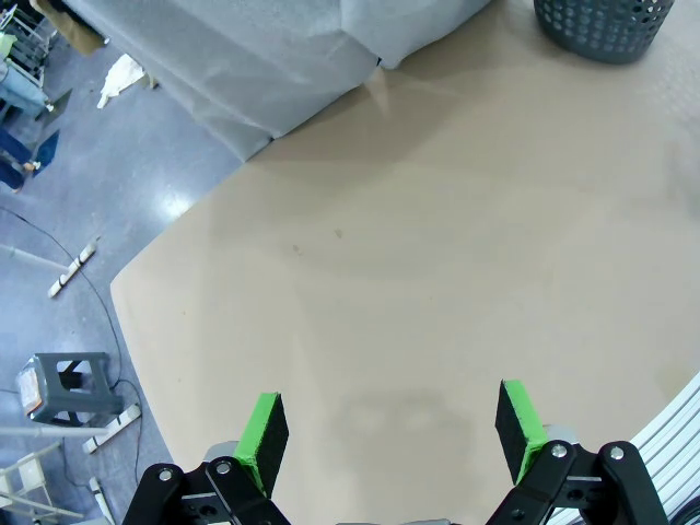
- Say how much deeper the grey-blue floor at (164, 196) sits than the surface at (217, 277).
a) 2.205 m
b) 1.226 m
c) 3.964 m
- b
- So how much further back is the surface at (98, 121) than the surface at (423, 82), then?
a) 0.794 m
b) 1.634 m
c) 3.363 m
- b
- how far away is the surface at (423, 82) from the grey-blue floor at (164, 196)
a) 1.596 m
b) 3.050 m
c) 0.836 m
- a
